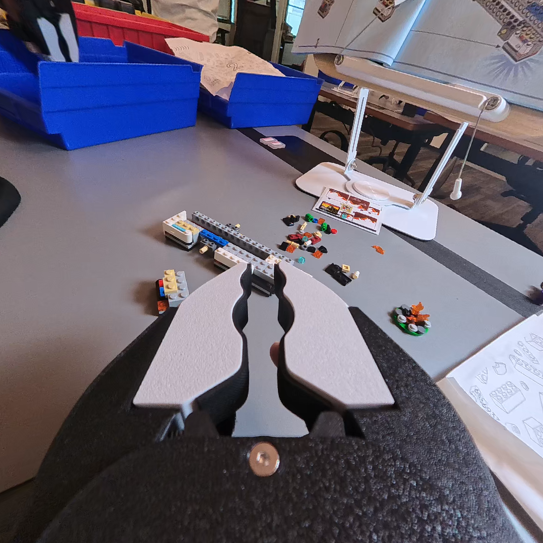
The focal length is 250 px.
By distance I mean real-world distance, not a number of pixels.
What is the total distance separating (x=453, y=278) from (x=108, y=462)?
1.211 ft

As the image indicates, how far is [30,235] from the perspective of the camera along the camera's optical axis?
0.232 m

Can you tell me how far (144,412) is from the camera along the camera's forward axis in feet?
0.194

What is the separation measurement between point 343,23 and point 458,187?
256 millimetres

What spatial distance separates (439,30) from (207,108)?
456mm

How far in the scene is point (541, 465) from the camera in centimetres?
14.8

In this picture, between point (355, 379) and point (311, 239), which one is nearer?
point (355, 379)

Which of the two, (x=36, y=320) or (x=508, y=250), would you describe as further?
(x=508, y=250)

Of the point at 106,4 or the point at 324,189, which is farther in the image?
the point at 106,4

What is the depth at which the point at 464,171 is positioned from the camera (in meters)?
3.505

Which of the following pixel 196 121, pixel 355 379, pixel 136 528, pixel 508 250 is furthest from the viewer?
pixel 196 121

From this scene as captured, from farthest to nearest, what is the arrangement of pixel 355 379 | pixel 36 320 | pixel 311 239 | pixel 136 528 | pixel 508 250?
pixel 508 250, pixel 311 239, pixel 36 320, pixel 355 379, pixel 136 528

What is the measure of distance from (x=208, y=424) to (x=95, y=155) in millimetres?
446

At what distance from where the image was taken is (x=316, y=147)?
0.596 metres

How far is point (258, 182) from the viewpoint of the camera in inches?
15.97

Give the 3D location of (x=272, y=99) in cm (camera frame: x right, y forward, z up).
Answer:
(-0.2, 59.4, 38.9)

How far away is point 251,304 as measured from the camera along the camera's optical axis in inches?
8.83

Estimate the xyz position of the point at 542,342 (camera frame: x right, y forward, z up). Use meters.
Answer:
(0.255, 0.245, -0.068)

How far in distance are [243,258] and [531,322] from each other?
296mm

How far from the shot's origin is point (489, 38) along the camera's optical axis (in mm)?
264

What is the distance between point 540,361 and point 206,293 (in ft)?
1.003

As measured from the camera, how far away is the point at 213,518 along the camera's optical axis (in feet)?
0.132

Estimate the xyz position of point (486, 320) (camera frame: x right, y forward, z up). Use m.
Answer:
(0.222, 0.269, -0.052)
